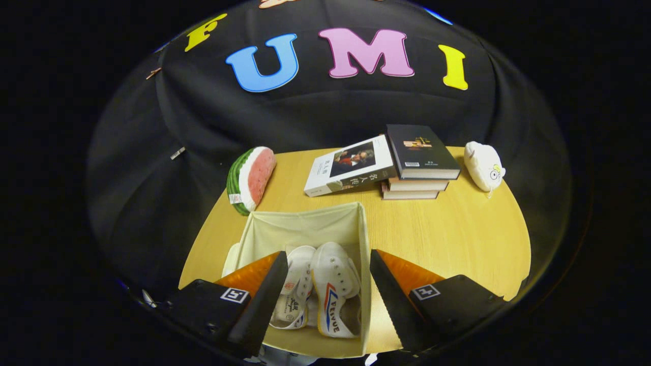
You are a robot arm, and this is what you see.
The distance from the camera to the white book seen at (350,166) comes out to 17.8 in.
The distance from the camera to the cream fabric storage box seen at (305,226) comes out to 11.2 in.
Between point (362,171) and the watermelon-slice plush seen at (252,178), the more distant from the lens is the watermelon-slice plush seen at (252,178).
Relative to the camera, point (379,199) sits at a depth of 18.3 in.
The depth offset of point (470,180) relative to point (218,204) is -6.1 in.
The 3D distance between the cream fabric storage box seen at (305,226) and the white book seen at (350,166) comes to 9.6 in.
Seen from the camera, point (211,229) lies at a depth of 19.4 in.
